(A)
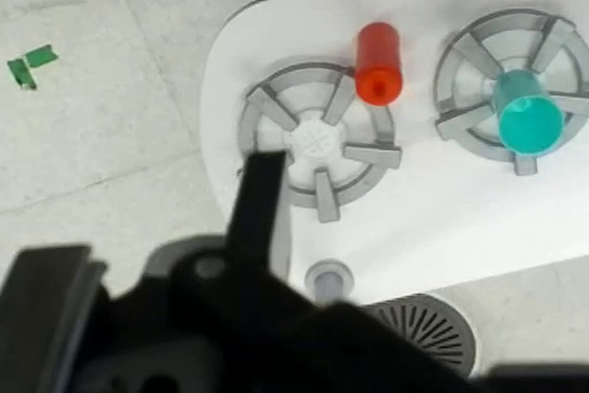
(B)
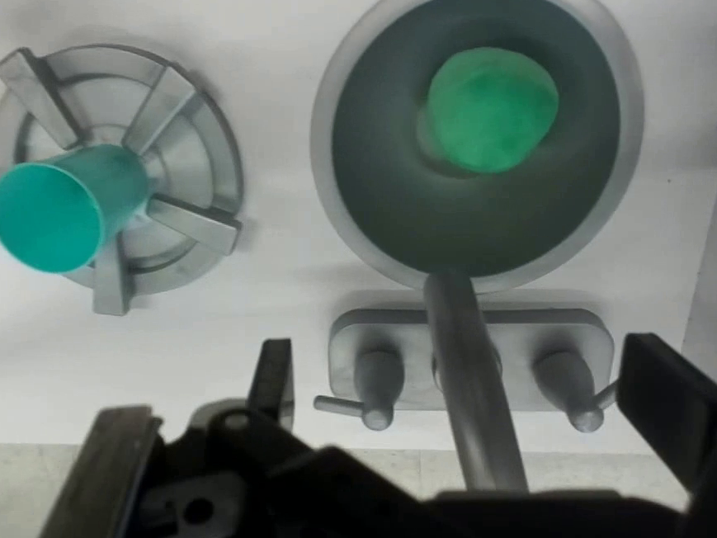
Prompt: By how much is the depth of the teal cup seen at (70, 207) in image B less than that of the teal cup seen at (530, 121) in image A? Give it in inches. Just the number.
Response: 14.3

